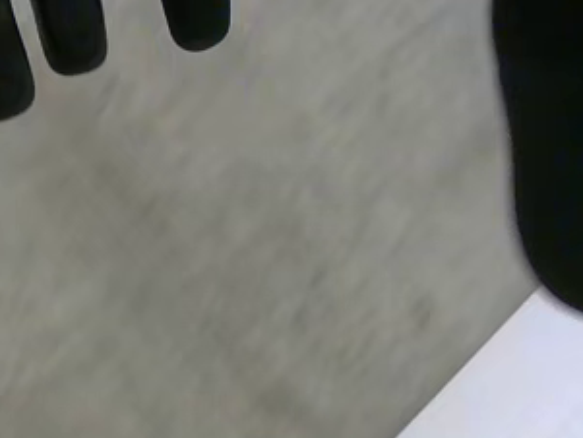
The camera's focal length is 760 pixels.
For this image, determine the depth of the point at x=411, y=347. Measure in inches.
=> 29.4 inches.
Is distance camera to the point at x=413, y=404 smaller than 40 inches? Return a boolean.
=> True
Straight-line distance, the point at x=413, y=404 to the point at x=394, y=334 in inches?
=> 2.7 inches.
